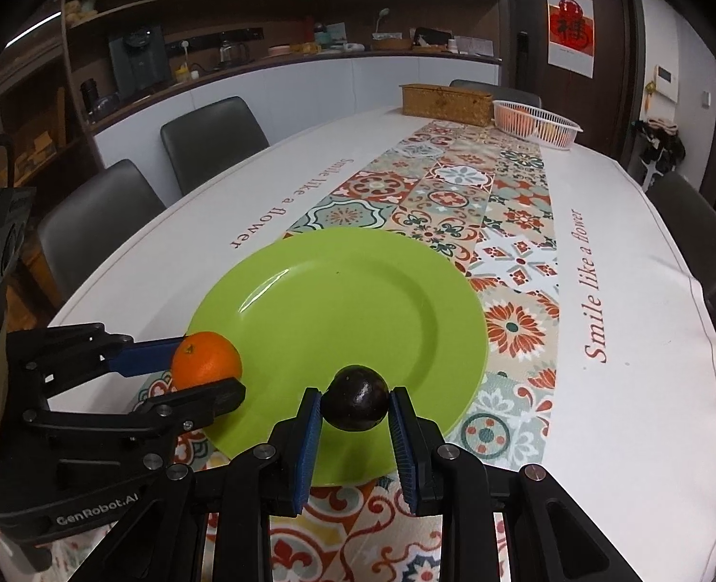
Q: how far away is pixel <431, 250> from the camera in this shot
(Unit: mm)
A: 245 mm.
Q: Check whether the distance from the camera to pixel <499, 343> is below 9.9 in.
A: Yes.
